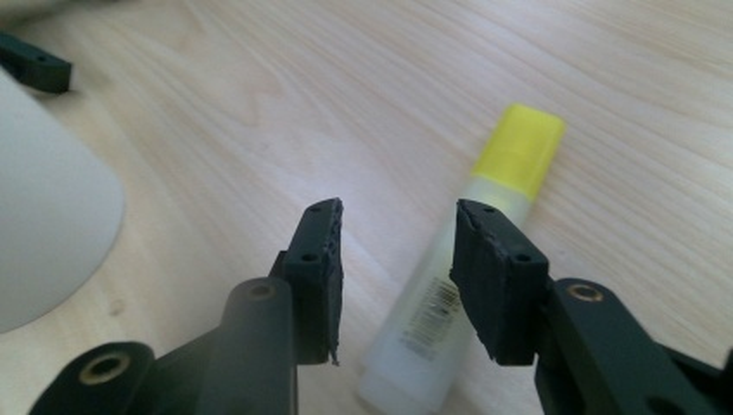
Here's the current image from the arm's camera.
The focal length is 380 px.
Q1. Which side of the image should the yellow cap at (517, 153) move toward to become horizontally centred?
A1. left

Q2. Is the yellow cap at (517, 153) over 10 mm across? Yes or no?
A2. yes

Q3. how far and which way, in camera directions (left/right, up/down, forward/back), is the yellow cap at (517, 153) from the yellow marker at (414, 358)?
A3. right 41 mm, up 69 mm, forward 17 mm

